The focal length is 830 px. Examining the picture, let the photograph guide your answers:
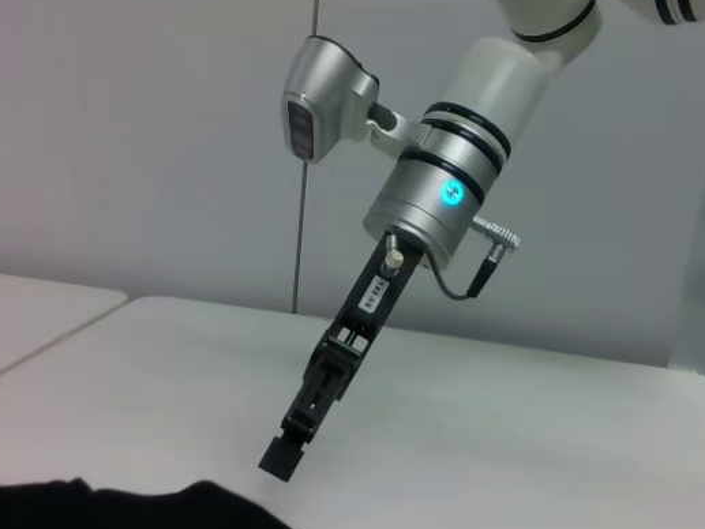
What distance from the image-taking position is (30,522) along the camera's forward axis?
0.425 meters

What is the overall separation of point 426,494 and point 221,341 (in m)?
0.294

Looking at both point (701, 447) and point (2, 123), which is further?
point (2, 123)

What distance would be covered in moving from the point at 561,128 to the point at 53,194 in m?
0.512

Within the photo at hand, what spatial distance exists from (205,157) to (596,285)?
0.403m

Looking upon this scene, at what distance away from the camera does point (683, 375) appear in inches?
29.91

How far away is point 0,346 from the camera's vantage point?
681 mm

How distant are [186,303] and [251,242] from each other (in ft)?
0.297

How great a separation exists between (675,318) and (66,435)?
559mm

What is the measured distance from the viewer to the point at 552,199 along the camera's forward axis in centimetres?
78.9

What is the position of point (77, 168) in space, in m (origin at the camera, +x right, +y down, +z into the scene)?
(-0.280, -0.098, 0.857)

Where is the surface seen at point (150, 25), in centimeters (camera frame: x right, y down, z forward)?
(-19.4, -23.0, 81.0)

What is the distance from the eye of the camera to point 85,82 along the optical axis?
0.834m

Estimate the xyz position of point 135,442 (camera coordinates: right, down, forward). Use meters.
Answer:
(-0.140, 0.115, 0.539)

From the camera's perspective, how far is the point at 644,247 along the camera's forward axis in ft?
2.577

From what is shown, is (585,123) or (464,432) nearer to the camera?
(464,432)

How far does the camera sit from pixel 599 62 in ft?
2.486

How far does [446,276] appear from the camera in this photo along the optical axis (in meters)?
0.824

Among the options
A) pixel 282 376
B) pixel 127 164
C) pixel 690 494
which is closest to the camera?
pixel 690 494

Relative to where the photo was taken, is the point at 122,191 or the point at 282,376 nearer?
the point at 282,376

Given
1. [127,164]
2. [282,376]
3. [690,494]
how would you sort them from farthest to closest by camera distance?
[127,164]
[282,376]
[690,494]

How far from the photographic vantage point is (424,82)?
2.571ft

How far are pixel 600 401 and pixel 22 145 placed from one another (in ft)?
2.015
